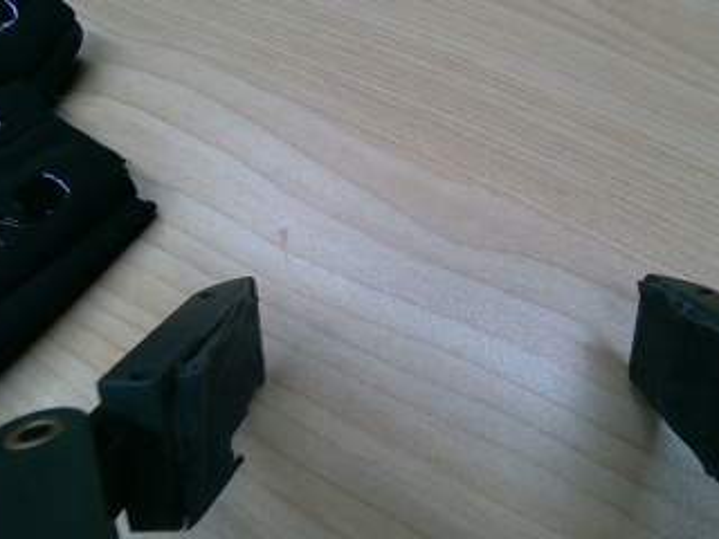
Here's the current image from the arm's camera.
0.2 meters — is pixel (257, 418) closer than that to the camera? yes
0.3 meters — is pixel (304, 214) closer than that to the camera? yes
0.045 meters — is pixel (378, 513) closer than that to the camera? no
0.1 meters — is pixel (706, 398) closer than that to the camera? yes
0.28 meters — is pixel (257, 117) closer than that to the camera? yes
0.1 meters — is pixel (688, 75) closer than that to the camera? no
